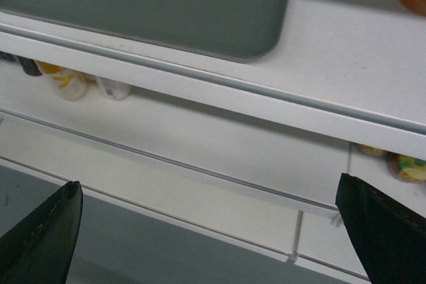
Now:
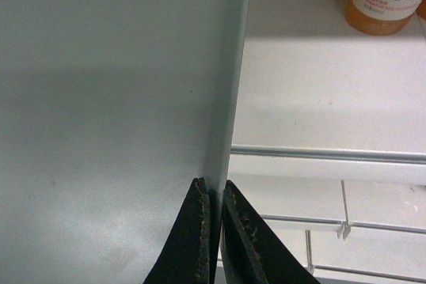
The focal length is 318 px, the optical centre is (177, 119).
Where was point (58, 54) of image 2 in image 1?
out of view
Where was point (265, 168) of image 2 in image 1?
[291, 115]
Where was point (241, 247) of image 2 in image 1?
on the gripper
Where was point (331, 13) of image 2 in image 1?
out of view
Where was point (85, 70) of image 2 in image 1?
out of view
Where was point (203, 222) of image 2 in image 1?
on the gripper
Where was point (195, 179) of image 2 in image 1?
on the gripper
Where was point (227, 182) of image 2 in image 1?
on the gripper
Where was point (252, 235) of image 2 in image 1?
on the gripper
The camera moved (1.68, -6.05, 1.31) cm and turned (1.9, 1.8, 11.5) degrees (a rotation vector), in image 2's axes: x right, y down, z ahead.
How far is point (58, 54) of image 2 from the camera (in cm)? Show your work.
In image 1: out of view, so can't triangulate
Estimated depth ≈ 13.8 cm
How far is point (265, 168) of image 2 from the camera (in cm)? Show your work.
In image 1: (291, 115)
Lens distortion: small
Without the rotation = (291, 115) rotated by (-1.9, -1.8, -11.5) degrees = (278, 104)
Parallax in y = 104 − 168 = -64 px
Pixels from centre = 104 − 119 = -15 px
Depth = (focal length × move down − pixels from centre × move ahead) ÷ parallax = (318 × (-6.05) − (-15) × 1.31) ÷ (-64) = (-1923.9 − (-19.65)) ÷ (-64) = -1904.25 ÷ (-64) = 29.8 cm
